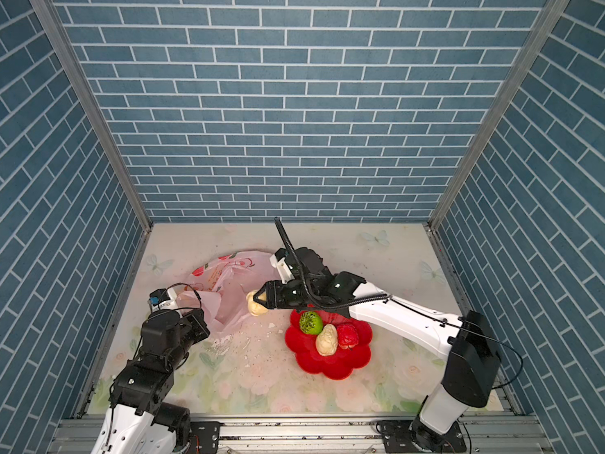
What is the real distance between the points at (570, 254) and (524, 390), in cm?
40.1
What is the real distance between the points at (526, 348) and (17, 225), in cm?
128.5
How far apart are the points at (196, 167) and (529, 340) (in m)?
1.125
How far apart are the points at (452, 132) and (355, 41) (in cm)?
44.1
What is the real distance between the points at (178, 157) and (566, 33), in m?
1.083
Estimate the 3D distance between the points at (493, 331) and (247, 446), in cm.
80.7
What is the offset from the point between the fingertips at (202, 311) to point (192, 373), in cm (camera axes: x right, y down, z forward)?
-5.4, 19.5, 9.2
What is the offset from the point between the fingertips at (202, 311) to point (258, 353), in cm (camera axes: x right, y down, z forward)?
13.2, 15.1, 12.5
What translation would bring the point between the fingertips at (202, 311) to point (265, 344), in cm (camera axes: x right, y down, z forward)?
15.1, 13.1, 14.9
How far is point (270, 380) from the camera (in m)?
0.849
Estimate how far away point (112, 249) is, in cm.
102.5
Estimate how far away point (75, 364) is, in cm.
83.4
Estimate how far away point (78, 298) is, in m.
0.840
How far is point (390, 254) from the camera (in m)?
1.164
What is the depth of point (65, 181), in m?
0.806
